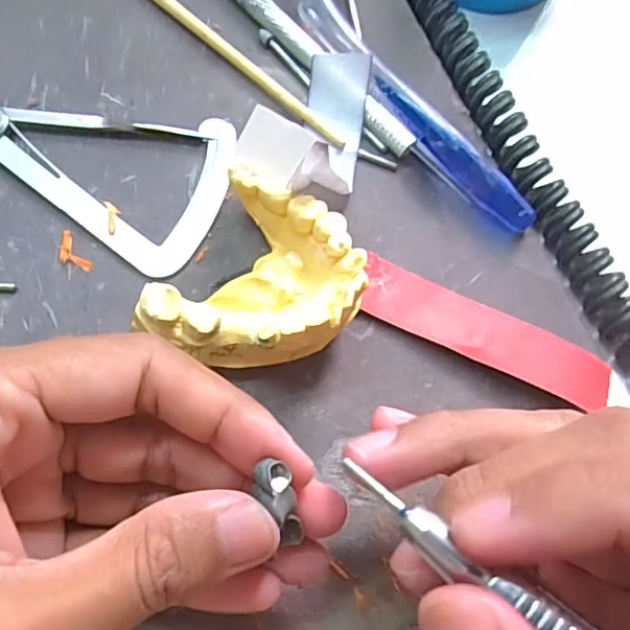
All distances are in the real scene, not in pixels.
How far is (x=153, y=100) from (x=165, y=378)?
0.126 metres

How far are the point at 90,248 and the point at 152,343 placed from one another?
0.074 meters

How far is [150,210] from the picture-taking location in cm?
19.1

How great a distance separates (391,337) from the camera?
188 mm

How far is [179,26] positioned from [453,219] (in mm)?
122

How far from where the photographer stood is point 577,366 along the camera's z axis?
0.191m

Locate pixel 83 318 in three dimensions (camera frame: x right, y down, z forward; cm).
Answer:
(-7.2, 0.1, 17.4)

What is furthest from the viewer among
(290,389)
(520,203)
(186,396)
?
(520,203)

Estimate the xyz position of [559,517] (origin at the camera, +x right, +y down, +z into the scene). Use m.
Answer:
(0.038, 0.033, 0.097)

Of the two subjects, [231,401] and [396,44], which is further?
[396,44]

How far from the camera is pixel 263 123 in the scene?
16.3 cm

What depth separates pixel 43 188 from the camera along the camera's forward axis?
185mm

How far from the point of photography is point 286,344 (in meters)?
0.161

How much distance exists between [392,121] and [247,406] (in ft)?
0.412

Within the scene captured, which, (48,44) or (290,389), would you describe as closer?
(290,389)

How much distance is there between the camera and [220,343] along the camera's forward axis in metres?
0.164

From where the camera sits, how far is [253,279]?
6.89 inches

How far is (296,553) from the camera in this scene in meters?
0.139

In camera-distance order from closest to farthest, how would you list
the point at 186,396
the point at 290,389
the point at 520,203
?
the point at 186,396
the point at 290,389
the point at 520,203

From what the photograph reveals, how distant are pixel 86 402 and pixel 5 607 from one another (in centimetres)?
4.1

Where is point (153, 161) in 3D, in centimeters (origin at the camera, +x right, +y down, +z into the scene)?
(-5.6, -5.2, 19.7)

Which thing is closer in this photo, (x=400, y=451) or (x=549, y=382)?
(x=400, y=451)

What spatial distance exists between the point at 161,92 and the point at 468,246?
0.120 metres
